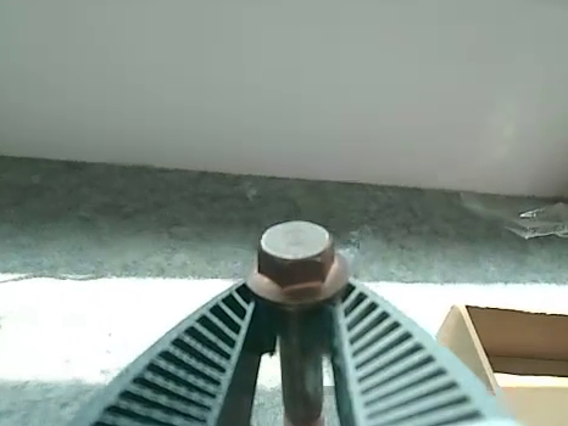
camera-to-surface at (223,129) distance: 19.0 inches.
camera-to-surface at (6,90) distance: 16.8 inches.
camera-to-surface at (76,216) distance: 16.7 inches.
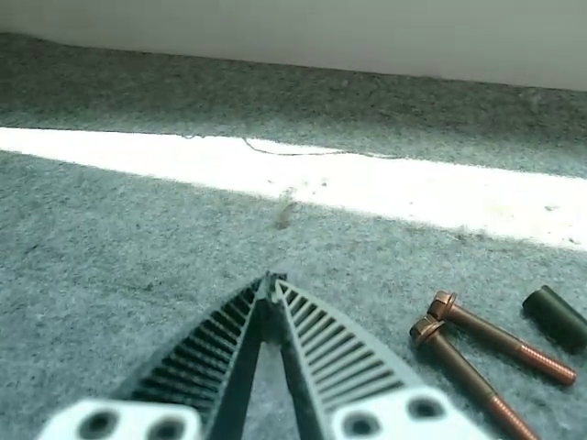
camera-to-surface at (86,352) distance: 8.7 inches.
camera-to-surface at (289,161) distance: 13.0 inches.
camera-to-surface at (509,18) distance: 14.6 inches.
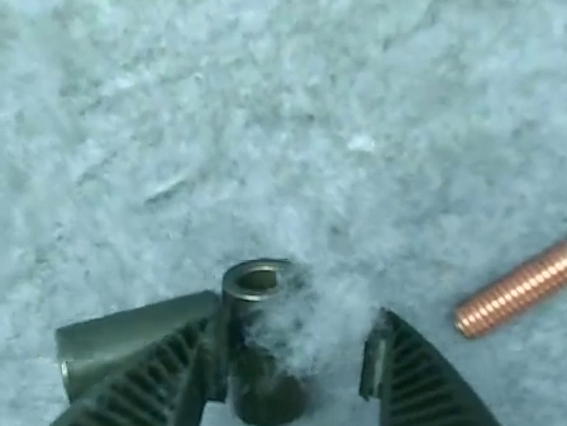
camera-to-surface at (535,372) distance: 5.4 inches.
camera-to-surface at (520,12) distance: 4.2 inches.
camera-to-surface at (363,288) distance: 5.1 inches.
